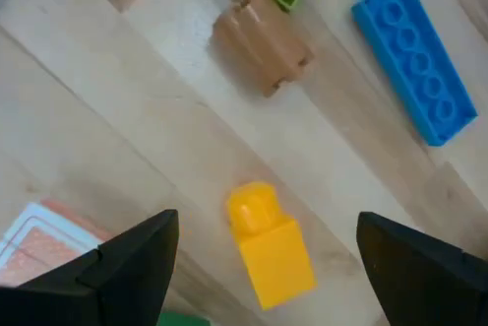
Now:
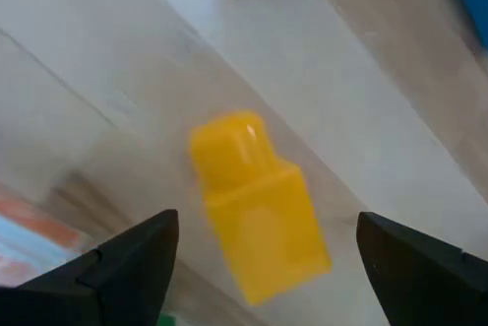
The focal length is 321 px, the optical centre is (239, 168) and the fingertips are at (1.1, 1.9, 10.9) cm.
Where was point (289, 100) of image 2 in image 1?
[292, 173]
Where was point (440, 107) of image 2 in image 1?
[395, 177]
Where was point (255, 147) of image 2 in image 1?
[269, 205]
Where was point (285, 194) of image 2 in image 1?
[289, 239]
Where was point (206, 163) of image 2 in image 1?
[237, 215]
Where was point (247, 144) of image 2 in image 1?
[264, 203]
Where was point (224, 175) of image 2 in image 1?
[249, 224]
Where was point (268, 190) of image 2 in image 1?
[279, 237]
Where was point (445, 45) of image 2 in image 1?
[396, 137]
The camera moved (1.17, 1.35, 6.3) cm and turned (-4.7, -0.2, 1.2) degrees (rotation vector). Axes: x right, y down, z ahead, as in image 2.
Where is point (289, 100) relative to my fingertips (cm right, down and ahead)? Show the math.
Same point in image 1: (292, 173)
Lens distortion: small
With the camera's turn undone = (292, 173) rotated by (4.7, 0.2, -1.2) degrees = (293, 146)
Shift in y = 146 - 100 = 46 px
Pixels from centre = 146 - 168 = -22 px
Depth = (focal length * move down - pixels from centre * move ahead) / shift = (321 * 1.35 - (-22) * 6.3) / 46 = (433.35 - (-138.6)) / 46 = 571.95 / 46 = 12.4 cm
Right of the camera = (x - centre x) * depth / focal length = (289 - 239) * 12.4 / 321 = 1.9 cm
Down from the camera = (y - centre y) * depth / focal length = (100 - 168) * 12.4 / 321 = -2.6 cm
Offset = (right, down, depth) - fingertips = (1.9, -2.6, 12.4) - (1.1, 1.9, 10.9) = (0.8, -4.5, 1.5) cm
Is that point where the fingertips would close? no
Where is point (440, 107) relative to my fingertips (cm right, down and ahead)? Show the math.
Same point in image 1: (395, 177)
Lens distortion: small
With the camera's turn undone = (395, 177) rotated by (4.7, 0.2, -1.2) degrees = (396, 147)
Shift in x = 396 - 440 = -44 px
Pixels from centre = 396 - 239 = 157 px
Depth = (focal length * move right - pixels from centre * move ahead) / shift = (321 * 1.17 - 157 * 6.3) / (-44) = (375.57 - 989.1) / (-44) = -613.53 / (-44) = 13.9 cm
Right of the camera = (x - centre x) * depth / focal length = (440 - 239) * 13.9 / 321 = 8.7 cm
Down from the camera = (y - centre y) * depth / focal length = (107 - 168) * 13.9 / 321 = -2.6 cm
Offset = (right, down, depth) - fingertips = (8.7, -2.6, 13.9) - (1.1, 1.9, 10.9) = (7.6, -4.5, 3.0) cm
Is that point where the fingertips would close? no
